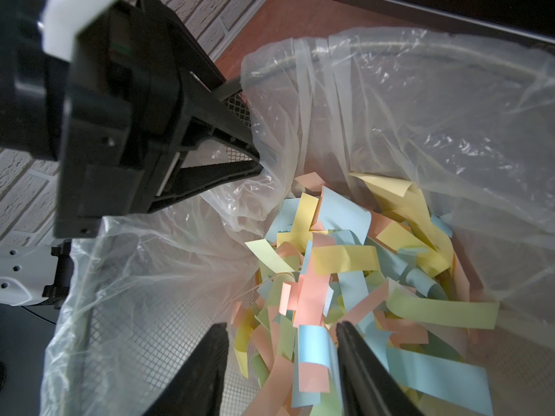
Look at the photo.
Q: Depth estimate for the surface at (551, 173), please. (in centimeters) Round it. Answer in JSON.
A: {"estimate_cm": 8}
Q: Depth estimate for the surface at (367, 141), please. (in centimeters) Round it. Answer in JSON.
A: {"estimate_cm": 14}
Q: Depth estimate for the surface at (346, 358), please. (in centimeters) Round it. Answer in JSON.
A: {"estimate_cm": 8}
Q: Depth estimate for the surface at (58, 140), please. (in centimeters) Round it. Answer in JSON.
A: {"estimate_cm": 7}
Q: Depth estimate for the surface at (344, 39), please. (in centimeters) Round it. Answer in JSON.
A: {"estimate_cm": 10}
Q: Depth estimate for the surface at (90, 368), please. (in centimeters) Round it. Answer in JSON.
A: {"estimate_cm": 11}
